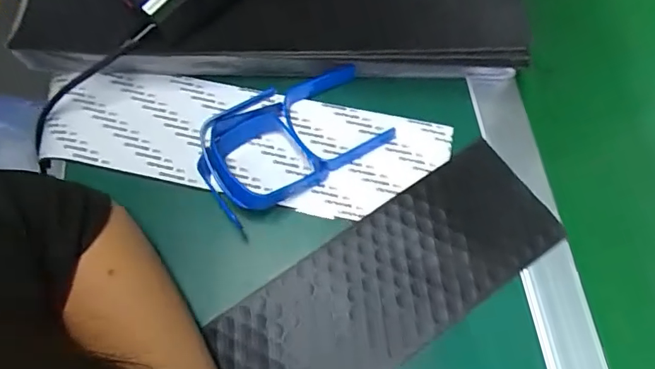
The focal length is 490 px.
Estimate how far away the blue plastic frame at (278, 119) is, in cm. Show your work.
Edges: (197, 167), (355, 74)
True size ≈ 14.6 cm
Size in the image = √((355 − 197)² + (167 − 74)²) = 183 px
Distance from the camera = focal length × true size ÷ size in the image = 490 × 14.6 ÷ 183 = 39.1 cm
